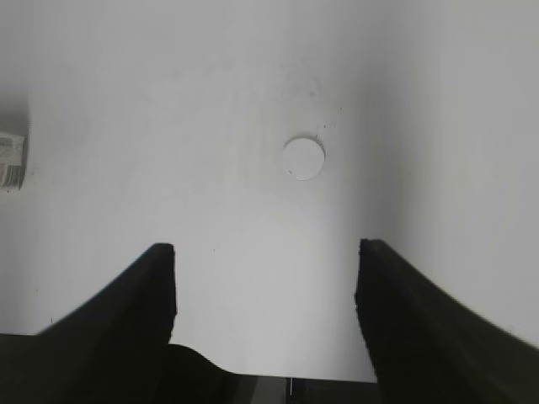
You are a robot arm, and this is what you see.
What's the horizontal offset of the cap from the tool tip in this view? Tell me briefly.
From here, 3.7 centimeters right.
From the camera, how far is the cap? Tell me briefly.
Its depth is about 37.5 centimeters.
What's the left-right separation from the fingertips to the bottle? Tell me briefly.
Around 23.3 centimeters left.
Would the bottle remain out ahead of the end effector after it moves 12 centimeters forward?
yep
